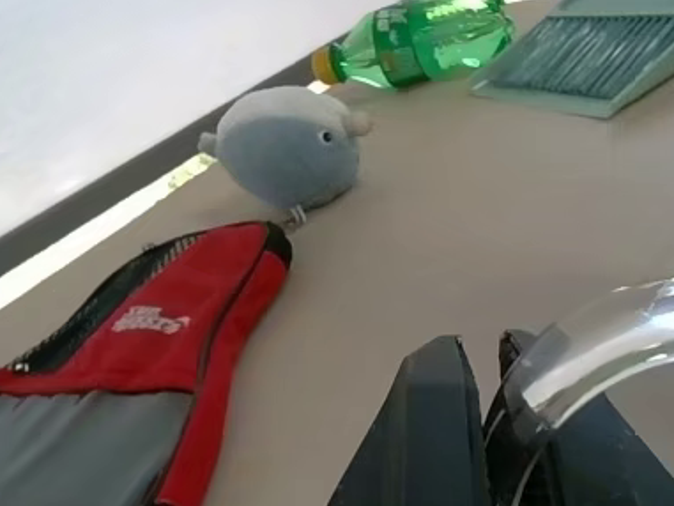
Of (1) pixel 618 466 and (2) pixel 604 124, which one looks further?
(2) pixel 604 124

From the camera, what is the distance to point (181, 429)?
25.5cm

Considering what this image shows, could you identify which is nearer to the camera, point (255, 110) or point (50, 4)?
point (255, 110)

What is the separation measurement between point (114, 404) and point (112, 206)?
1.455 ft

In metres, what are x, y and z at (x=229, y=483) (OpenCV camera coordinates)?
(-0.037, 0.081, 0.243)

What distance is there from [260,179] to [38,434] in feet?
0.627

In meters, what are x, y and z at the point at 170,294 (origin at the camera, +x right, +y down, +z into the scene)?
(-0.079, 0.021, 0.345)

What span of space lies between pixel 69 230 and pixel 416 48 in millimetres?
361

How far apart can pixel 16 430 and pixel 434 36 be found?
0.400m

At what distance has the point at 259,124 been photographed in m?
0.408

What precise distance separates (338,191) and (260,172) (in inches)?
1.89

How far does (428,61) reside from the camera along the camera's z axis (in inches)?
21.73

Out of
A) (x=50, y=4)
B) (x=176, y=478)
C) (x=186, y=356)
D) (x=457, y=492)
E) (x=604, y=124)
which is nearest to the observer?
(x=457, y=492)

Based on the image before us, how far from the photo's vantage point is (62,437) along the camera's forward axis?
0.282 meters

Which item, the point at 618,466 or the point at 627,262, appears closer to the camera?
the point at 618,466

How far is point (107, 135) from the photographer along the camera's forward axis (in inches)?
27.38

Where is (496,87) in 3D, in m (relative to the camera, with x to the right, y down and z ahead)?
(0.113, -0.117, 0.492)

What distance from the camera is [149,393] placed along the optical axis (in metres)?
0.286

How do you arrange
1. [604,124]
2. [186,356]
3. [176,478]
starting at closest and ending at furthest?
[176,478]
[186,356]
[604,124]

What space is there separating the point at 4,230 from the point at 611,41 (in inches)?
20.55

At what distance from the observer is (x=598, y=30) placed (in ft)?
1.467

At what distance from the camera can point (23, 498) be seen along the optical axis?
0.846 ft

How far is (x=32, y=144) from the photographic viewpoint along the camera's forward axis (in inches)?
25.76
